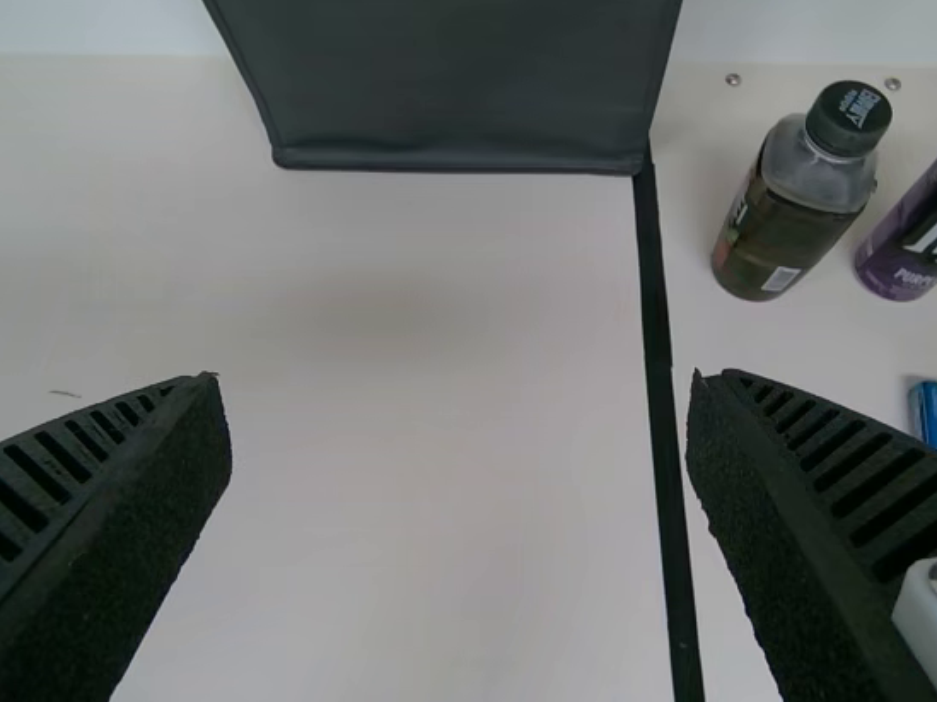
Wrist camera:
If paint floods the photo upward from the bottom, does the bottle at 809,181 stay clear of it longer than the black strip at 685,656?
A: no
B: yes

B

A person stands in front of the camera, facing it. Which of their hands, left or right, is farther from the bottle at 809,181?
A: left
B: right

B

